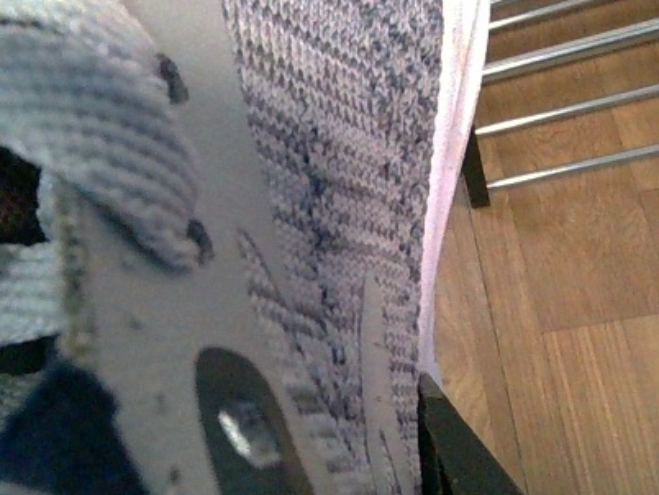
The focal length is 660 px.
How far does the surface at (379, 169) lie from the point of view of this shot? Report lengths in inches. 3.3 in
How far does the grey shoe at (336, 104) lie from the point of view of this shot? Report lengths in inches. 3.1 in
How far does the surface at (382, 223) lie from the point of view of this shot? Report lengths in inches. 3.3 in
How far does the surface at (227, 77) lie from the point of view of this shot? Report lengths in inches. 2.6 in
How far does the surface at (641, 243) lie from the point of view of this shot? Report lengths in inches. 22.7 in
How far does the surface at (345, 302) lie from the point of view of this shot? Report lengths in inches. 3.0 in
